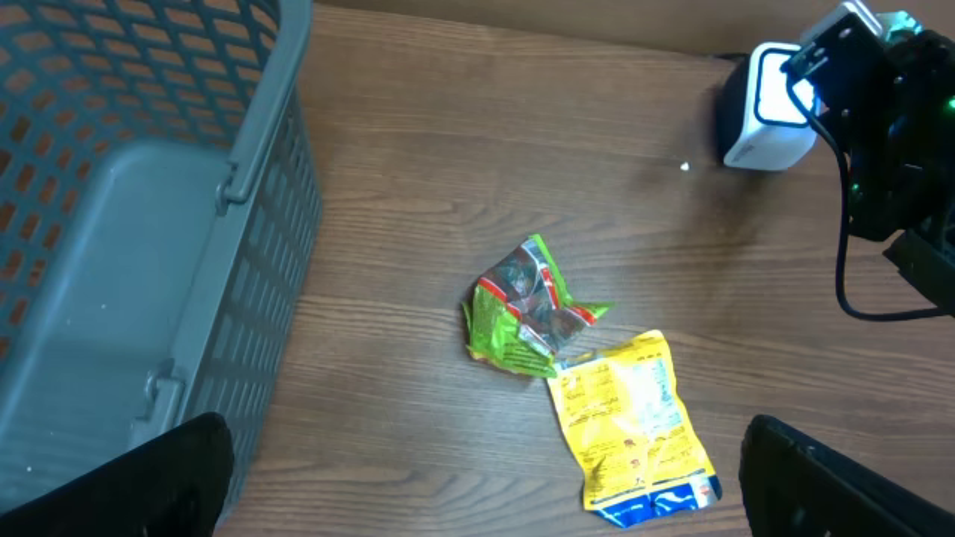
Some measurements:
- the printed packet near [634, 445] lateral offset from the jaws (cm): 15.3 to the right
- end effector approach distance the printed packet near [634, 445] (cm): 28.2
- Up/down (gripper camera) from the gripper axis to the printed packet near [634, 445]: down
